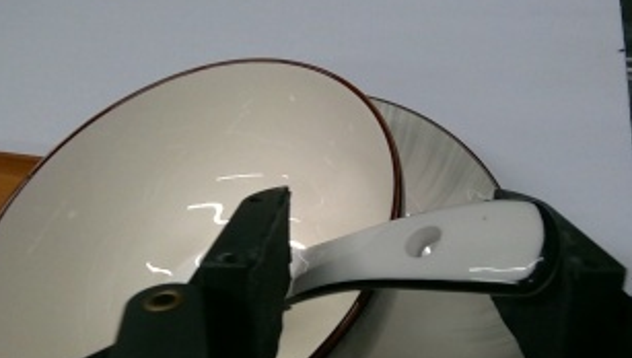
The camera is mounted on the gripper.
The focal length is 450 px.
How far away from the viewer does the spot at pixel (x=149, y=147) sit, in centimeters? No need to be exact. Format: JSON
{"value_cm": 16}
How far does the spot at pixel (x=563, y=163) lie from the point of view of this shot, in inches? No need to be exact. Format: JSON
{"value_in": 7}
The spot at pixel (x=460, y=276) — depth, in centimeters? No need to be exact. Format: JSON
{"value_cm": 7}
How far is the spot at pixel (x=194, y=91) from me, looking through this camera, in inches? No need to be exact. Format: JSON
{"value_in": 6}
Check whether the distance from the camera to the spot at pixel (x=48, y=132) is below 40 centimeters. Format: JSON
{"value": true}
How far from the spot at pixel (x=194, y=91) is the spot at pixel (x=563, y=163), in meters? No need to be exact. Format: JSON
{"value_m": 0.15}
